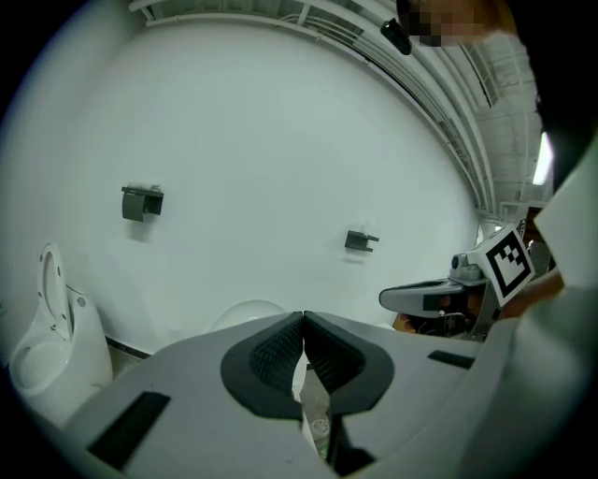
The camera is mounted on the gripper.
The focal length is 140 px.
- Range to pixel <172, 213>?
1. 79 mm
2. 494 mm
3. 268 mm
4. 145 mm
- 2
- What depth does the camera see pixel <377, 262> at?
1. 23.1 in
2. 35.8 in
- 2
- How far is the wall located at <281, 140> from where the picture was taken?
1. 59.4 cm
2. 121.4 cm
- 1
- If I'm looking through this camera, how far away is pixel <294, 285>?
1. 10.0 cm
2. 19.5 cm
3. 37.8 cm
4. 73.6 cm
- 4
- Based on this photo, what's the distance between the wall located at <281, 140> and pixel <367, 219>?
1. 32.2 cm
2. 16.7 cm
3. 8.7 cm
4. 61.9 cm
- 4
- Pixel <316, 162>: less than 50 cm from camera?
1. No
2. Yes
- 1
